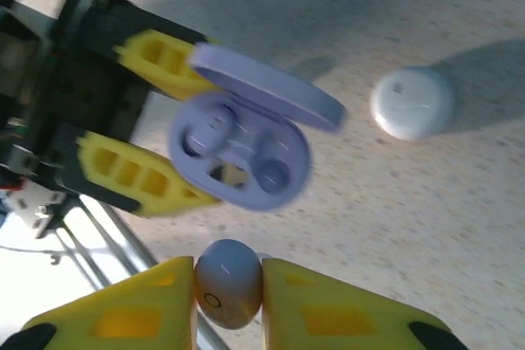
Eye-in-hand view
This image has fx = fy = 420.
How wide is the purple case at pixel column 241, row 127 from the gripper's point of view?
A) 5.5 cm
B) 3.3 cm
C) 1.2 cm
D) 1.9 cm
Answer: A) 5.5 cm
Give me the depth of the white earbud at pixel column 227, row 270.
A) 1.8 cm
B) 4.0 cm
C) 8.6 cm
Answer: C) 8.6 cm
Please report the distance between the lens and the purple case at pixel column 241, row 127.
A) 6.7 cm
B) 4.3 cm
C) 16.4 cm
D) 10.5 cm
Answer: C) 16.4 cm
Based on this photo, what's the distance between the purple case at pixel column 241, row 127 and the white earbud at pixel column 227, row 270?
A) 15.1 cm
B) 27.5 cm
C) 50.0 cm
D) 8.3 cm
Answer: D) 8.3 cm
